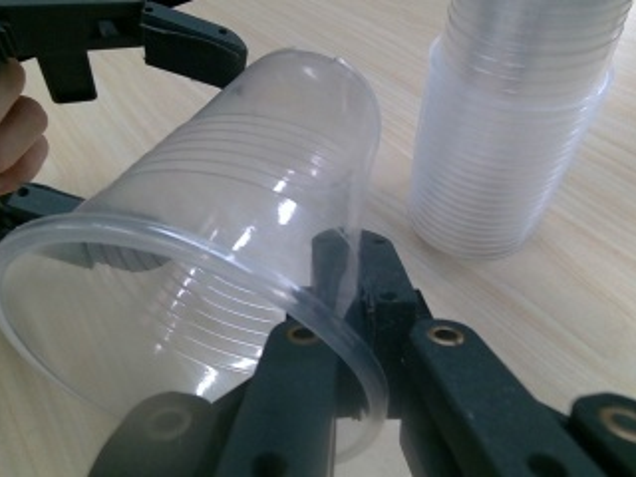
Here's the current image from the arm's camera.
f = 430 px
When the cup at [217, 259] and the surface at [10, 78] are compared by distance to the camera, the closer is the cup at [217, 259].
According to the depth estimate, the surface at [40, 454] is 6.9 inches from the camera.
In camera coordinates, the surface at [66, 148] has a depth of 12.1 inches.
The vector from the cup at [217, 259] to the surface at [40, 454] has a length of 6.6 inches.
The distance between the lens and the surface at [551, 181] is 7.7 inches.
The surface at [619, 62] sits 13.3 inches from the camera.
